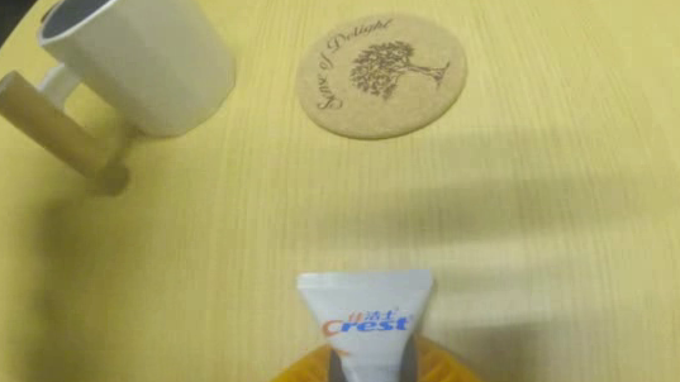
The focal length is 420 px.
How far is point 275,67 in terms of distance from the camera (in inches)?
8.16

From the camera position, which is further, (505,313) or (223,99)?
(223,99)

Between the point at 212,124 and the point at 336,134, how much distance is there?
6.7 centimetres

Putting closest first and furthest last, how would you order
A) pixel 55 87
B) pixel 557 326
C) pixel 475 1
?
pixel 557 326 < pixel 55 87 < pixel 475 1

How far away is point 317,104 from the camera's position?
0.597 feet

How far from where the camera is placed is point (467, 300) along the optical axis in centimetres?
13.1

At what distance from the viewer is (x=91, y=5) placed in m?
0.17

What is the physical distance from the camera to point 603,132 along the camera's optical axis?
14.6 cm

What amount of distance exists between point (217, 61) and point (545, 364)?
0.20 meters

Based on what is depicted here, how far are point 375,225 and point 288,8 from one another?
6.72 inches

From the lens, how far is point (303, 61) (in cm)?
19.8

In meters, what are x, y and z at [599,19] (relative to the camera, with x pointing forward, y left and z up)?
(0.176, -0.137, 0.108)

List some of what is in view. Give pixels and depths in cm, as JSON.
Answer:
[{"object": "white cup", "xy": [141, 44], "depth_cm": 14.8}, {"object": "toothpaste tube", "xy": [366, 328], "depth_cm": 12.8}, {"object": "round cork coaster", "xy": [383, 76], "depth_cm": 18.0}, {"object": "wooden desktop", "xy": [635, 141], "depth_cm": 14.1}]

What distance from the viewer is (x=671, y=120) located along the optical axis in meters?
0.14

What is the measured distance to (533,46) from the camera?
17.6 centimetres

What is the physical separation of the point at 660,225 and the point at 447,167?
3.50 inches

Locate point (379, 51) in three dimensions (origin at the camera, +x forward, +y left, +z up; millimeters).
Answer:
(189, -18, 76)

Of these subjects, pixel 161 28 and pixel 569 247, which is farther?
pixel 161 28
